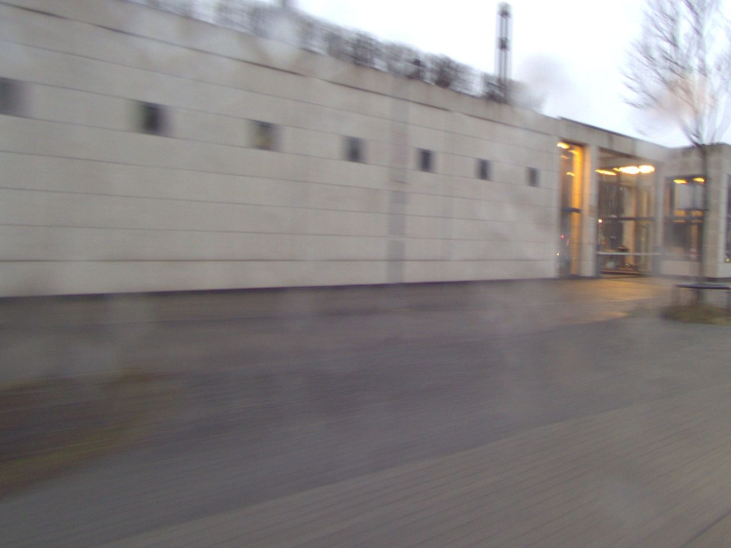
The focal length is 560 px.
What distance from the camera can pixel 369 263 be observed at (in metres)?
14.5

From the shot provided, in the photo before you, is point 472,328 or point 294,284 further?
point 294,284

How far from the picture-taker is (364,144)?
46.3ft

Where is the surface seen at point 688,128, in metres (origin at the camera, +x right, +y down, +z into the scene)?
(7.10, -3.07, 11.59)

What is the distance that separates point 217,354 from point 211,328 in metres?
4.33

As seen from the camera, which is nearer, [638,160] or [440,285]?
[440,285]

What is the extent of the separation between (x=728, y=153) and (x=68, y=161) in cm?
2317

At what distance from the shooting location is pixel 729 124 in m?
11.0

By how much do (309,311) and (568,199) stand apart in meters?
13.3

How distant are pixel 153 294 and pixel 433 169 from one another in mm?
8069

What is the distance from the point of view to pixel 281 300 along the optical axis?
11280mm

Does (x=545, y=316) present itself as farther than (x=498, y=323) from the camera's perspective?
Yes

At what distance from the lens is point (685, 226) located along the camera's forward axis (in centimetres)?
2302

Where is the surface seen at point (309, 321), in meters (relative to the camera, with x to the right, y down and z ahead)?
(-0.87, 0.72, 8.94)

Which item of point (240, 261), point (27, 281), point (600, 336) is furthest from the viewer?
point (240, 261)

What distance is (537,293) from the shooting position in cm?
1409

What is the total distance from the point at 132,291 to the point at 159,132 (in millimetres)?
3058

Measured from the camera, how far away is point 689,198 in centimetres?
1746

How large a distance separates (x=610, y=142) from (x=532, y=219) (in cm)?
557

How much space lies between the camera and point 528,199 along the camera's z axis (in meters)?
18.0

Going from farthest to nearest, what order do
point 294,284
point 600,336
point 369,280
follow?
point 369,280, point 294,284, point 600,336

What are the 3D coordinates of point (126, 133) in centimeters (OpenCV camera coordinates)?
(-454, -261, 1103)

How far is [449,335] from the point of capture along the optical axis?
7992 millimetres
